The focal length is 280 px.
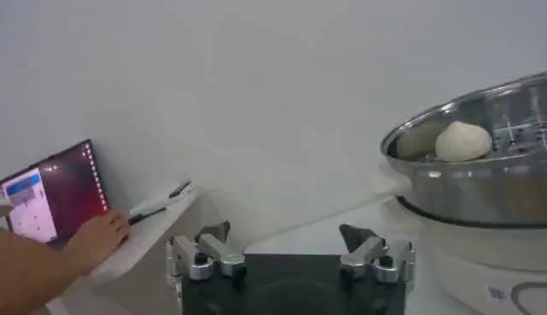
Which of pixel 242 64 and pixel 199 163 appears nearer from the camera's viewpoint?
pixel 242 64

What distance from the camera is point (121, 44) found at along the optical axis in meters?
0.718

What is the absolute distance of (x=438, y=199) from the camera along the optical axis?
307 millimetres

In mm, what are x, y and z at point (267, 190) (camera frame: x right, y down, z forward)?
(-10, 89, 768)

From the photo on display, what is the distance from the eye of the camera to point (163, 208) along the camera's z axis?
2.245 ft

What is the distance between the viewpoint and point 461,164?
0.267 m

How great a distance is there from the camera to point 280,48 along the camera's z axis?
0.663 m

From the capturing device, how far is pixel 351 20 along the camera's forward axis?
625mm

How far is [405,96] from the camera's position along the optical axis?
0.652 metres

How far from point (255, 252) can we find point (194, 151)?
318 millimetres

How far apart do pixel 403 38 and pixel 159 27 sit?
0.577m

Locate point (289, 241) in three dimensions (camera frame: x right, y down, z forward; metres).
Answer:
(0.046, 0.217, 0.730)

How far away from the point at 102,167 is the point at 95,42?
343 millimetres

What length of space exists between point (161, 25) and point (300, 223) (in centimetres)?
62.4

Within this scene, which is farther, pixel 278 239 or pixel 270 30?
pixel 278 239

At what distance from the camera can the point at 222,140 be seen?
746 millimetres

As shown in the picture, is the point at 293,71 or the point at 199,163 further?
the point at 199,163
